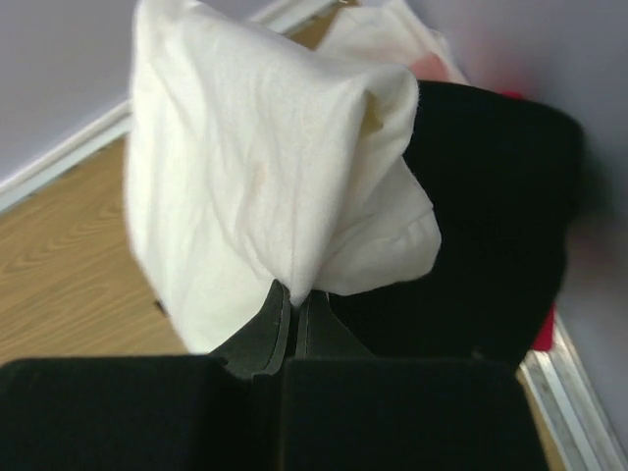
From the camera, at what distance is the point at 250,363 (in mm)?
72

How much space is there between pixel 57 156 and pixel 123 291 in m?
0.17

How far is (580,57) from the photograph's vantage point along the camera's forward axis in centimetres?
14.6

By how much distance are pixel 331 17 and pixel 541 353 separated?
0.34 metres

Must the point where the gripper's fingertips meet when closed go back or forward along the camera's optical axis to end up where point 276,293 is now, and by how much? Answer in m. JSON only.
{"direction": "back", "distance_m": 0.024}

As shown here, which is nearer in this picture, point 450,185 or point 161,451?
point 161,451

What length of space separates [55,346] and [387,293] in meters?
0.42

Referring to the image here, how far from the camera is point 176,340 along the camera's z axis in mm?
395

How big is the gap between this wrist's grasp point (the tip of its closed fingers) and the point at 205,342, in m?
0.07

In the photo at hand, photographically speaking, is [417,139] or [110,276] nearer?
[417,139]

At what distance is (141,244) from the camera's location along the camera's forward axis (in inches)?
8.83

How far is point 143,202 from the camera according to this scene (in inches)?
8.52

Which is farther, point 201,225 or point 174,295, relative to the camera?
point 174,295

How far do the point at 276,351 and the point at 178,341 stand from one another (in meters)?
0.35

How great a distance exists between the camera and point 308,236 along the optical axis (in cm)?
11.0

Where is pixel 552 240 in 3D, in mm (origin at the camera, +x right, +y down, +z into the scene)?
(113, 2, 182)

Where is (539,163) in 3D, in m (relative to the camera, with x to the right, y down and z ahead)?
(0.102, -0.034, 0.174)

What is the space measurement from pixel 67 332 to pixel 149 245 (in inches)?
12.10

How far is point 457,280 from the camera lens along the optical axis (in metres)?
0.20

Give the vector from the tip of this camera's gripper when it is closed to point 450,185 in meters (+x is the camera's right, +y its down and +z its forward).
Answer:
(0.074, -0.046, 0.046)

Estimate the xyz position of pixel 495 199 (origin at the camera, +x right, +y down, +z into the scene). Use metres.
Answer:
(0.087, -0.018, 0.187)

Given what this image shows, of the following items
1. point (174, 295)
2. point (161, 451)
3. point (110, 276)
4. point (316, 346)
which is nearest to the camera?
point (161, 451)

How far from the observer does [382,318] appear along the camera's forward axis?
21.8cm

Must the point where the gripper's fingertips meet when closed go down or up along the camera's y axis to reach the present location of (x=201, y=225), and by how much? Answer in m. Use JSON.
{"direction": "up", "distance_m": 0.026}

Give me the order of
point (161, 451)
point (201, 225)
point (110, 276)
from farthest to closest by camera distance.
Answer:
point (110, 276) → point (201, 225) → point (161, 451)

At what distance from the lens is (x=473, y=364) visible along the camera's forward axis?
0.03 meters

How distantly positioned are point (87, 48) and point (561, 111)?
1.167 feet
